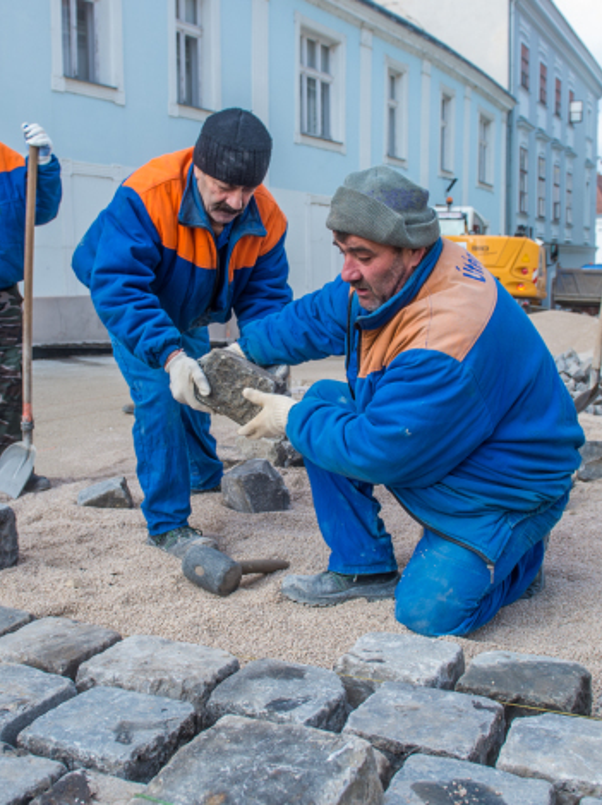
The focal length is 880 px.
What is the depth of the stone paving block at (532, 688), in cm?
183.6
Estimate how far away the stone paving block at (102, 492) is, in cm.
358.2
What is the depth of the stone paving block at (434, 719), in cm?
170.6
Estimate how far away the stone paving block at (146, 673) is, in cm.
194.9
